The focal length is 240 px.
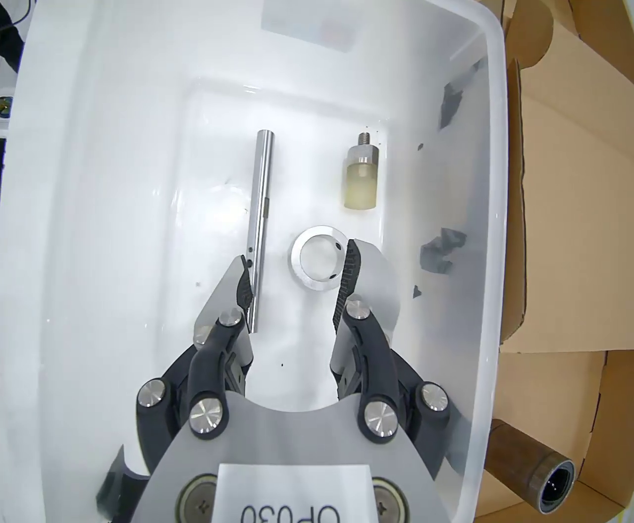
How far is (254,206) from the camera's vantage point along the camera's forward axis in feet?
0.61

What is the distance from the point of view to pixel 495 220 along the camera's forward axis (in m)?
0.12

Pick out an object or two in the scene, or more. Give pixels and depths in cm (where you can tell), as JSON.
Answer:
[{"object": "metal ring", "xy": [317, 282]}, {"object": "pale plastic cap", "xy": [361, 181], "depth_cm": 18.8}, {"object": "clear plastic tray", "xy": [496, 149]}, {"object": "thin steel rod", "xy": [262, 189], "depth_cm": 18.7}]

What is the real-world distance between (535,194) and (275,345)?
0.790 ft

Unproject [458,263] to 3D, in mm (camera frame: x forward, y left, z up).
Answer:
(138, -90, -5)

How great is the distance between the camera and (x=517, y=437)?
0.20 metres

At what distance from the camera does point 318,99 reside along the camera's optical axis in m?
0.20

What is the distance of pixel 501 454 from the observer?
202 millimetres

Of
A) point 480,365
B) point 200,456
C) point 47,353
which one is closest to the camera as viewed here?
point 200,456

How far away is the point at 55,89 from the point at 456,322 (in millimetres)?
318

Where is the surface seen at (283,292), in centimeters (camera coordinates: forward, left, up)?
(18.9, 1.9, -3.0)

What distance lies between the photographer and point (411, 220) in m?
0.18

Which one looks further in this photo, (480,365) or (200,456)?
(480,365)

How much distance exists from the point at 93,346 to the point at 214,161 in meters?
0.16

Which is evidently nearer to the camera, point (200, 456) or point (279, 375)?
point (200, 456)

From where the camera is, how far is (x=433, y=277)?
15.6 cm

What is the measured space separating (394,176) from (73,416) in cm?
30.8

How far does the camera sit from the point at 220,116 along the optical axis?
182mm
